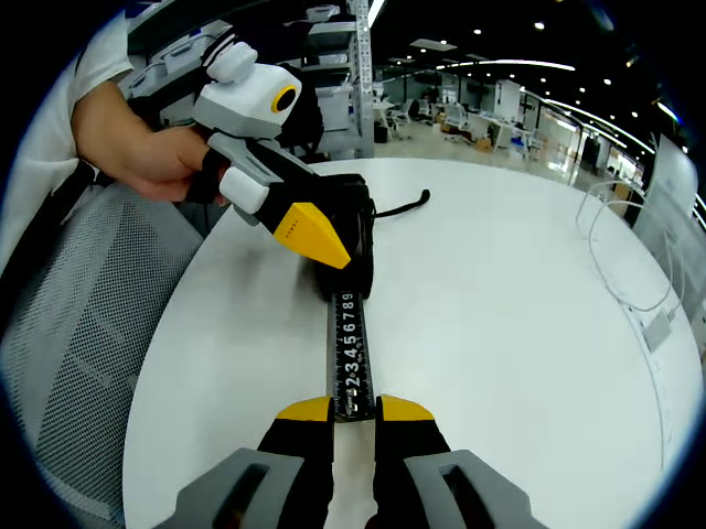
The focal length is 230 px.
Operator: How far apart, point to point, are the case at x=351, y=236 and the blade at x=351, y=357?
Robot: 8.0 cm
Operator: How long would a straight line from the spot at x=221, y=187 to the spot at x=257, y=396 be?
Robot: 13.9 cm
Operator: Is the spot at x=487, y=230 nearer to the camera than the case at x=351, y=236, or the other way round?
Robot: the case at x=351, y=236
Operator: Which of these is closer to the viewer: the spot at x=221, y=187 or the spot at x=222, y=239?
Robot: the spot at x=221, y=187
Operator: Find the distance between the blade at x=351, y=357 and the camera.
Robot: 12.7 cm
